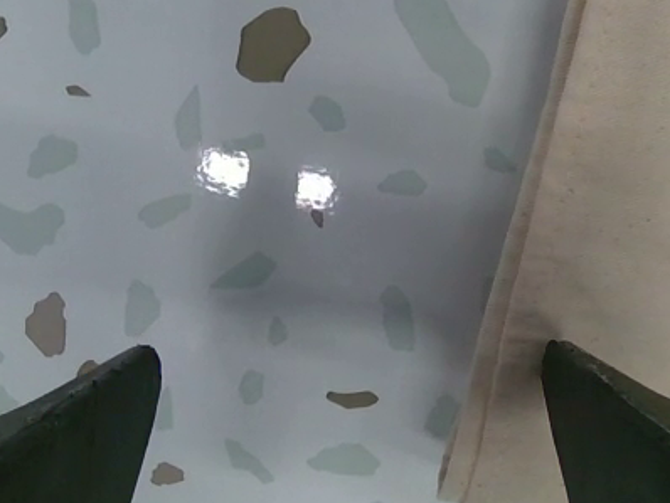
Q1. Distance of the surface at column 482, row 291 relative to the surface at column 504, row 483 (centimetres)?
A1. about 5.4 centimeters

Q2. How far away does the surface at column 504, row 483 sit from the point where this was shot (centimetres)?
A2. about 17.4 centimeters

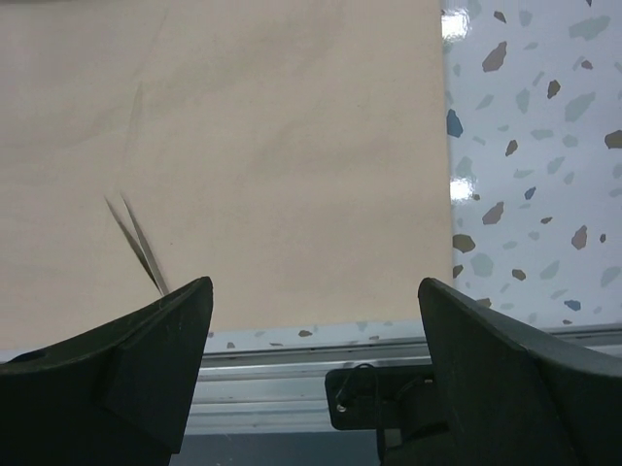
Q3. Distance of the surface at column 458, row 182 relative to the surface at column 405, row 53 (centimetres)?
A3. about 10.6 centimeters

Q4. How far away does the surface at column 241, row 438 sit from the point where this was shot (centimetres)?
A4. about 42.5 centimeters

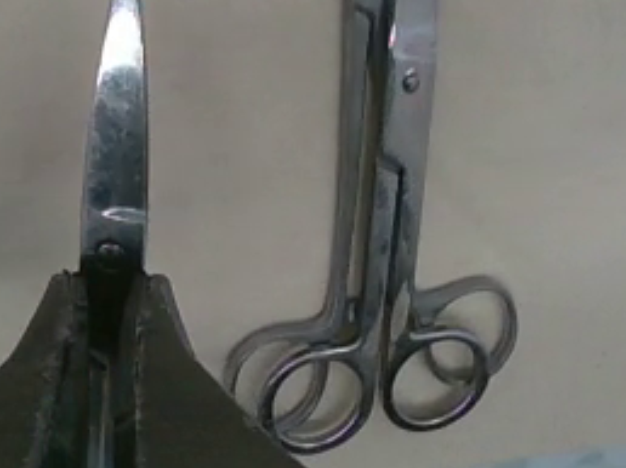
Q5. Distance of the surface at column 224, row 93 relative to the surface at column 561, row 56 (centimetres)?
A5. about 7.3 centimeters

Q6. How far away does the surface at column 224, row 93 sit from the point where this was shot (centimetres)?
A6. about 17.8 centimeters

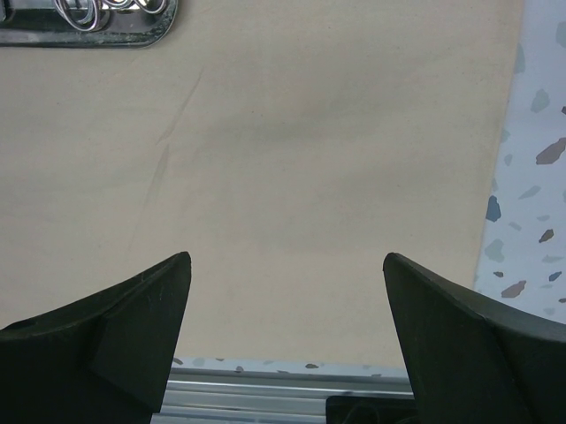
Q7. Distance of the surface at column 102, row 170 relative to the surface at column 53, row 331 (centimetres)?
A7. about 24.7 centimeters

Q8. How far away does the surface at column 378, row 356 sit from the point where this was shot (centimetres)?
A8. about 34.0 centimeters

